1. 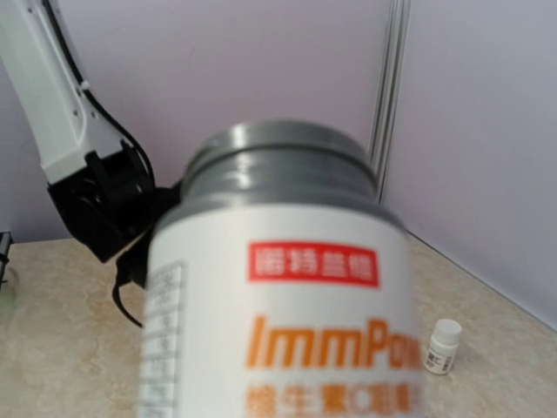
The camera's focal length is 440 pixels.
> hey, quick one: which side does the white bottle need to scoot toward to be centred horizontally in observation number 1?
Left.
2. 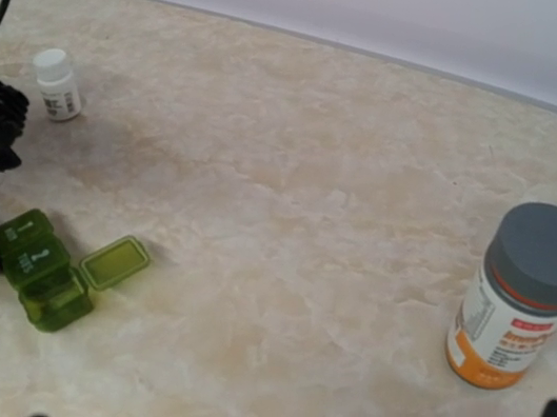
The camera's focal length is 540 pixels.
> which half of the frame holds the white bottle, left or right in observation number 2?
Left.
